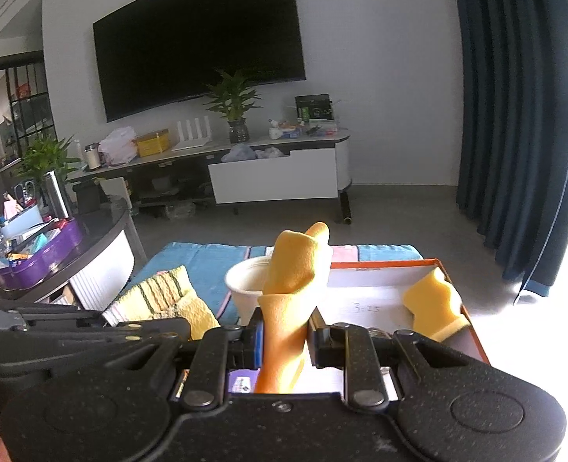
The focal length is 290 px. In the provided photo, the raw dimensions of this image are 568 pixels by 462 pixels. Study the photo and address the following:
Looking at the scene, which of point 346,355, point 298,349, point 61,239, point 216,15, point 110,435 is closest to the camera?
point 110,435

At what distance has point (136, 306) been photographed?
0.155m

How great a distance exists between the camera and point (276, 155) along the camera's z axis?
130.1cm

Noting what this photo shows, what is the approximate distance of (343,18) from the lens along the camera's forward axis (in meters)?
1.265

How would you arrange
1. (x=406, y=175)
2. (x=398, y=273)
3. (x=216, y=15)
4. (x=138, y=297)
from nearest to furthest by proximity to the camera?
1. (x=138, y=297)
2. (x=398, y=273)
3. (x=216, y=15)
4. (x=406, y=175)

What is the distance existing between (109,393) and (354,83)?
1696 mm

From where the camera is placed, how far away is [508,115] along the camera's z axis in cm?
82.8

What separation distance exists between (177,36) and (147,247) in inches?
50.44

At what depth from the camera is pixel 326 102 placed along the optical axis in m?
1.465

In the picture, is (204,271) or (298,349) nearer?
(298,349)

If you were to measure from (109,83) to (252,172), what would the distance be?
4.360 ft

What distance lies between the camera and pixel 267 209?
1.738 meters

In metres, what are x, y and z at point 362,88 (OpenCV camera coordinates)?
(0.438, -0.801, 1.451)

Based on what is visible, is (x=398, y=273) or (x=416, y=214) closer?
(x=398, y=273)

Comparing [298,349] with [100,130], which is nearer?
[298,349]

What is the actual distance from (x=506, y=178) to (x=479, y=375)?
124.4 cm

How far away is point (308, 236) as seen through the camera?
0.434 feet

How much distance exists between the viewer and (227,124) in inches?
64.61

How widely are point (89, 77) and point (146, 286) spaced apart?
2.330 m

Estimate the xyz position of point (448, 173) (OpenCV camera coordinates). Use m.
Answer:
(1.022, -0.370, 1.587)

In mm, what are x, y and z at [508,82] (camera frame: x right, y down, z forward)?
(912, -622, 806)

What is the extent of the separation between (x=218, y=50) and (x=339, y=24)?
27.10 inches

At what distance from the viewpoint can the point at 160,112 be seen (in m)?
1.671
